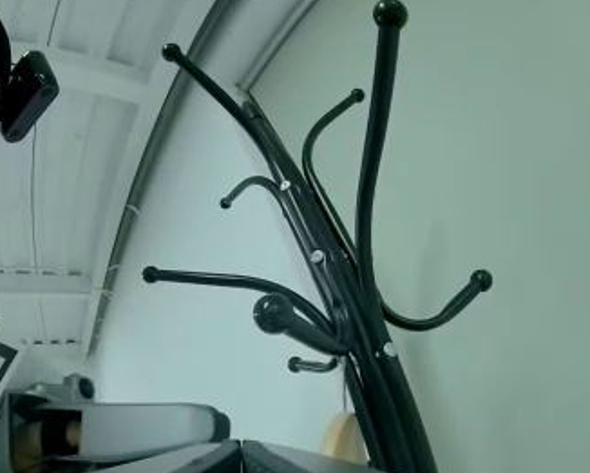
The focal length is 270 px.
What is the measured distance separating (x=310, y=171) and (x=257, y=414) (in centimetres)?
59.7

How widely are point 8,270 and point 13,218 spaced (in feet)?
2.329

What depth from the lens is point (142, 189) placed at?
1.616 metres

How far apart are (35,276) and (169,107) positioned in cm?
197.1

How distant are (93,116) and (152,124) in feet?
1.261

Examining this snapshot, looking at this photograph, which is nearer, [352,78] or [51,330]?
[352,78]

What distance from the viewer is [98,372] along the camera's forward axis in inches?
101.03

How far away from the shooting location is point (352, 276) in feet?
0.810

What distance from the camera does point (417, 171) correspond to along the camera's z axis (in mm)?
631

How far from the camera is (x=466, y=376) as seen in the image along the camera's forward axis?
459 millimetres

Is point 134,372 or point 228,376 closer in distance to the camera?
point 228,376

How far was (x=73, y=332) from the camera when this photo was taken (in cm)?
279.2

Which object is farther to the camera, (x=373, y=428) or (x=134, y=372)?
(x=134, y=372)

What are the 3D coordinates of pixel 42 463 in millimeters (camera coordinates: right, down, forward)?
(-144, 125, 79)

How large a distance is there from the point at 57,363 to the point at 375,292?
4.501 metres

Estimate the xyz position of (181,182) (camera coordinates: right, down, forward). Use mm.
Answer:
(-478, -251, 1138)

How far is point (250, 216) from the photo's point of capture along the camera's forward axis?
2.452 feet

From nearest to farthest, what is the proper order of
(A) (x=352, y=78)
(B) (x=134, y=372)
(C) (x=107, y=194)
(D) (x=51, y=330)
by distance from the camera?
1. (A) (x=352, y=78)
2. (B) (x=134, y=372)
3. (C) (x=107, y=194)
4. (D) (x=51, y=330)

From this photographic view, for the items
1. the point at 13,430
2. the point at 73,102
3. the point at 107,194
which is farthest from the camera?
the point at 107,194

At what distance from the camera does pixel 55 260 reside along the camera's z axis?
1813mm

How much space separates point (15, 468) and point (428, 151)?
0.785 m

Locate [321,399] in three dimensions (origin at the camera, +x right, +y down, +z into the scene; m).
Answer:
(0.063, 0.316, 0.482)

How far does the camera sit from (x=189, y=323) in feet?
3.052
